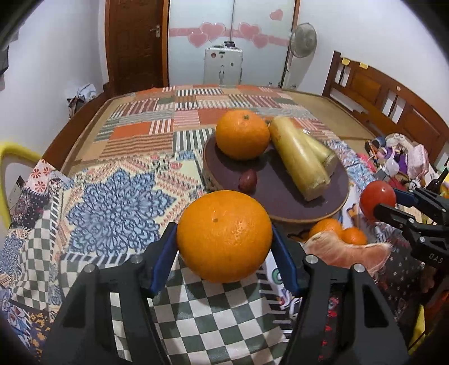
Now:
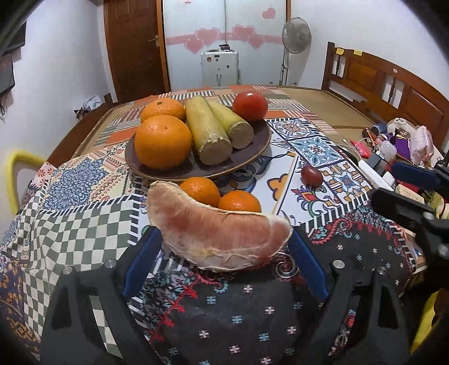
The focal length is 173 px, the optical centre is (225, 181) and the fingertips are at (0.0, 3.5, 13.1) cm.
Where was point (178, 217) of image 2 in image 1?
[337, 260]
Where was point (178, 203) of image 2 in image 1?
[339, 249]
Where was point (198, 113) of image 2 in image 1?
[298, 147]
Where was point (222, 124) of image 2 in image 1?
[319, 159]
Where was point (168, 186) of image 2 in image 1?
[332, 237]
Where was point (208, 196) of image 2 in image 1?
[341, 236]
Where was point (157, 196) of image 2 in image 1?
[320, 247]
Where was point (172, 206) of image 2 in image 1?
[334, 253]
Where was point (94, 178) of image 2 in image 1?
[154, 205]
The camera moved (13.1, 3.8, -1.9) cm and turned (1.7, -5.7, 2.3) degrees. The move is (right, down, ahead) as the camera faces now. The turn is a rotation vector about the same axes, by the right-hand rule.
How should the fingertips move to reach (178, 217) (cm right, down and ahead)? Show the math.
Same point in image 1: (337, 260)
Lens distortion: too large to triangulate
Depth ≈ 11.2 cm
Right of the camera ≈ -3.2 cm
Down from the camera ≈ 2.5 cm
From the fingertips = (right, down, depth) - fingertips = (-3.2, 2.5, 11.2) - (0.0, 3.5, 13.1) = (-3.2, -1.0, -1.9) cm
Would closing now pinch that exact spot? maybe
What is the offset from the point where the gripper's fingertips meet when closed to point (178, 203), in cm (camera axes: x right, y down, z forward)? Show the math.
Same point in image 1: (339, 249)
Lens distortion: too large to triangulate
Depth ≈ 11.3 cm
Right of the camera = (x - centre x) * depth / focal length = (178 - 225) * 11.3 / 173 = -3.1 cm
Down from the camera = (y - centre y) * depth / focal length = (203 - 181) * 11.3 / 173 = 1.4 cm
From the fingertips = (right, down, depth) - fingertips = (-3.1, 1.4, 11.3) - (0.0, 3.5, 13.1) = (-3.1, -2.1, -1.8) cm
Would closing now pinch that exact spot? no
